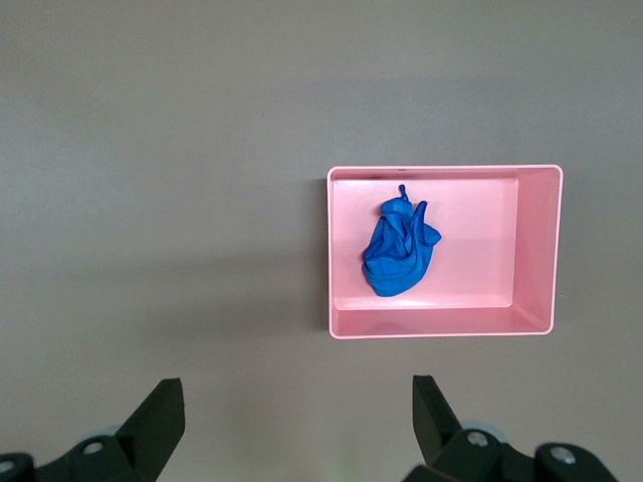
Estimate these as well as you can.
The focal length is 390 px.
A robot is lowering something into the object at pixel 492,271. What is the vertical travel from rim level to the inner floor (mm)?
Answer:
roughly 76 millimetres
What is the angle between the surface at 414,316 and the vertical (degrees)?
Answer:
roughly 11 degrees
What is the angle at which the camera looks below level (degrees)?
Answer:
roughly 82 degrees
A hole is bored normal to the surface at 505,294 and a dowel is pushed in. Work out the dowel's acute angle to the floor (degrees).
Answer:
roughly 89 degrees
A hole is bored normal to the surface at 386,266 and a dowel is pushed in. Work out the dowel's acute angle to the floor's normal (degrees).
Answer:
roughly 7 degrees
